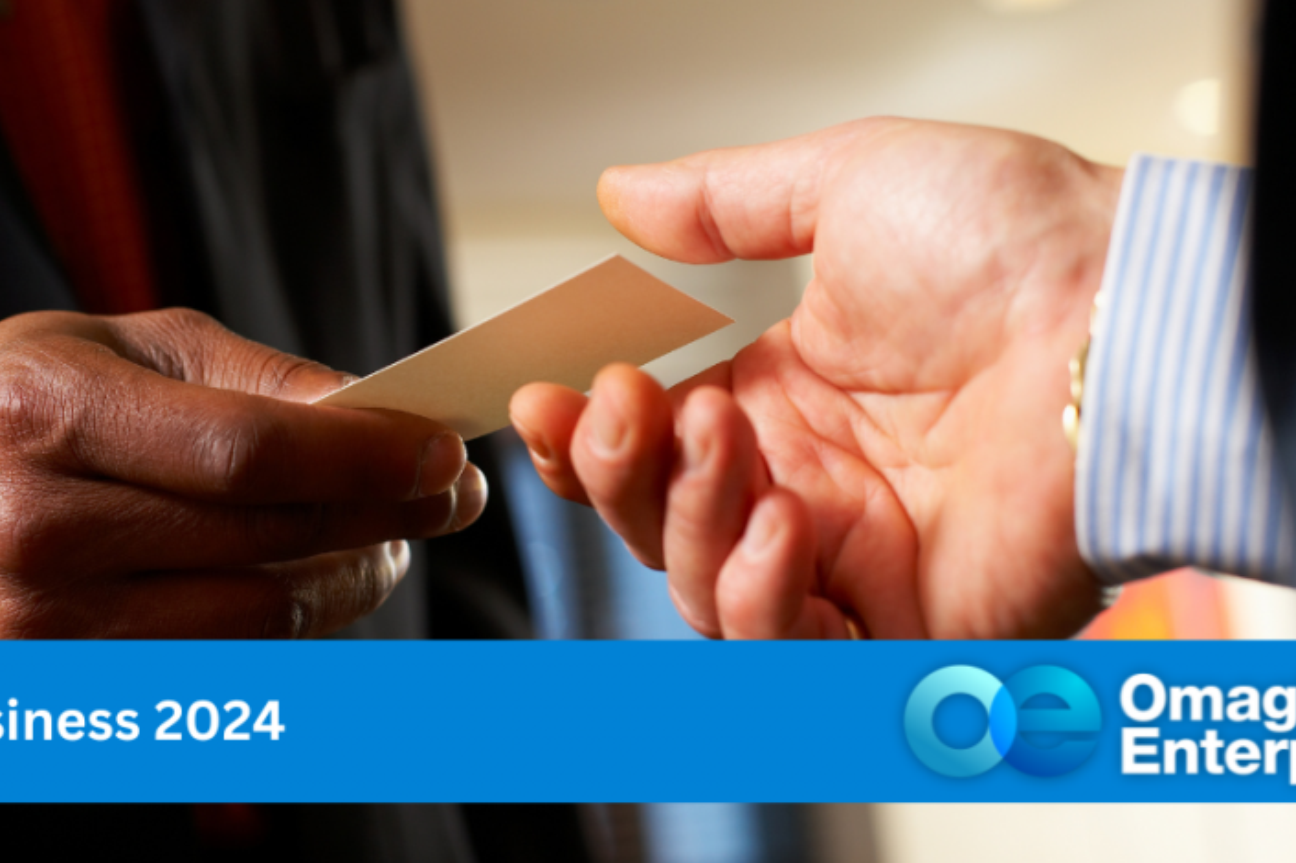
I want to know how far the blue striped shirt cuff at (x=1177, y=390) is from the camera. Reply in plain English.
Somewhere near 263 mm.
